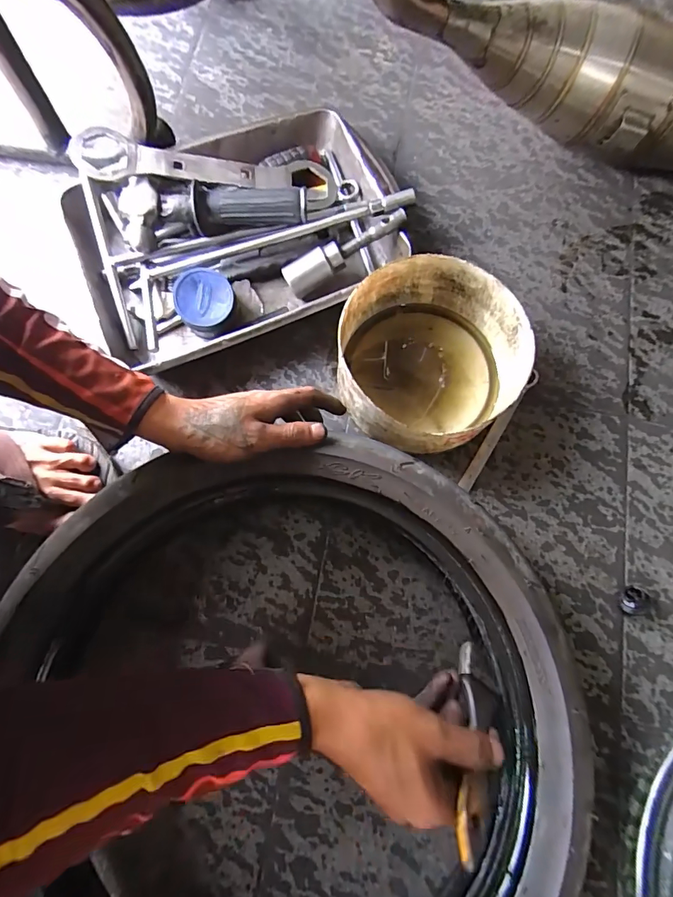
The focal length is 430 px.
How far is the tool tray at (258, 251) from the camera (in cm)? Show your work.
Edges: (61, 200), (416, 200)
Physical size ≈ 39.3 cm
Size in pixels = 416 - 61 = 355 px
Distance = focal length · physical size / size in pixels = 430 · 39.3 / 355 = 47.6 cm
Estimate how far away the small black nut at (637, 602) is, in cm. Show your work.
Edges: (618, 601), (651, 601)
Physical size ≈ 3.1 cm
Size in pixels = 651 - 618 = 33 px
Distance = focal length · physical size / size in pixels = 430 · 3.1 / 33 = 40.4 cm
